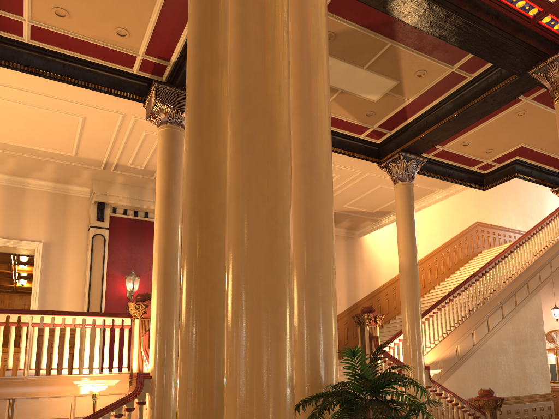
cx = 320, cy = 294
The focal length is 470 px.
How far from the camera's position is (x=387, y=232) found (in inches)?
598

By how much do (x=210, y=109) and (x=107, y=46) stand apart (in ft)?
12.8

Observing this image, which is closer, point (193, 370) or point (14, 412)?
point (193, 370)

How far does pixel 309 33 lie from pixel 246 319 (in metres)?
2.72

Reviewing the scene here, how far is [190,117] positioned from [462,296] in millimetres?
8846

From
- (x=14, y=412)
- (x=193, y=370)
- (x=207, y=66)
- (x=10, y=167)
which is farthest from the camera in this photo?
(x=10, y=167)

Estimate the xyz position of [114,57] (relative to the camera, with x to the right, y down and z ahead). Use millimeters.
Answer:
(-2720, -3126, 6271)

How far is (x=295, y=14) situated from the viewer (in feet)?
12.7

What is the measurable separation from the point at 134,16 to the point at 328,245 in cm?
421

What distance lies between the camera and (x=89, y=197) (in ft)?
35.0

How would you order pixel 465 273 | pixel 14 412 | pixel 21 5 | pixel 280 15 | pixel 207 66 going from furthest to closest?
pixel 465 273 > pixel 14 412 > pixel 21 5 > pixel 207 66 > pixel 280 15

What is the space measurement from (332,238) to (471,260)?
1434 cm

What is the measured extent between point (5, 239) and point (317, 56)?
859 cm

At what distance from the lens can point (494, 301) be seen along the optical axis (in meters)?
11.4

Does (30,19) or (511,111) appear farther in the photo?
(511,111)

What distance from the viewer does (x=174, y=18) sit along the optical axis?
18.5 feet

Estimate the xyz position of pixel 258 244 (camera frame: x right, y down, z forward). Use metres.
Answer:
(-0.29, -0.25, 2.33)

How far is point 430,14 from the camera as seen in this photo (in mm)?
5323

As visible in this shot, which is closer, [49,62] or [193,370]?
[193,370]

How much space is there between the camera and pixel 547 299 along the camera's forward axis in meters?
17.6

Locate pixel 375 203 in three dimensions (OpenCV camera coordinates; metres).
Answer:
(1.48, -2.34, 12.21)

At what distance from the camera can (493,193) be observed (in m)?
18.4

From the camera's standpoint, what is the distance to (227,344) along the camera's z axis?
2322mm
